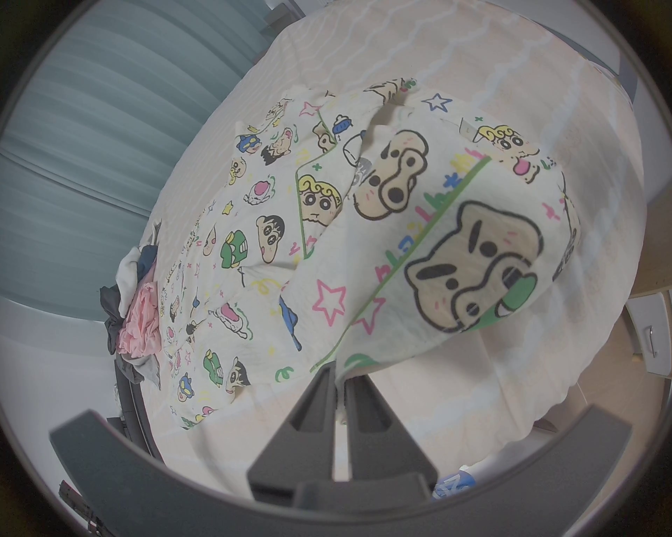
Which is nearest the camera out of the spot at (x=239, y=118) and the spot at (x=274, y=262)?
=> spot at (x=274, y=262)
What's the range from the camera to the spot at (x=355, y=177)? Give it in cm.
=> 14.2
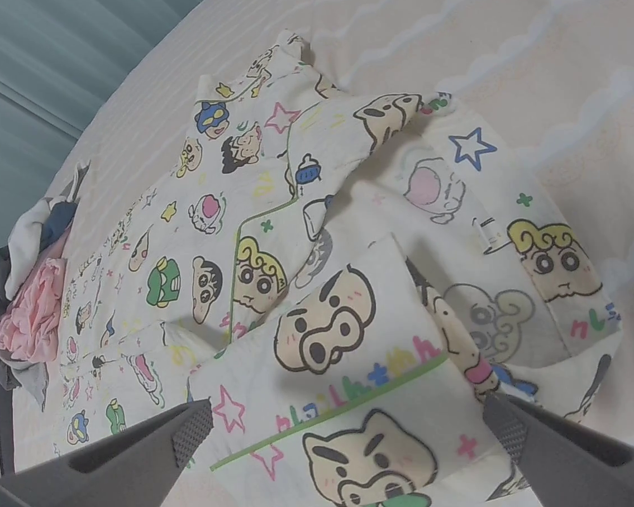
Which is nearest the camera out of the spot at (x=162, y=430) and the spot at (x=249, y=364)?
=> spot at (x=162, y=430)
What's the range from the camera to the spot at (x=334, y=483)? Give it in cm.
=> 9.8
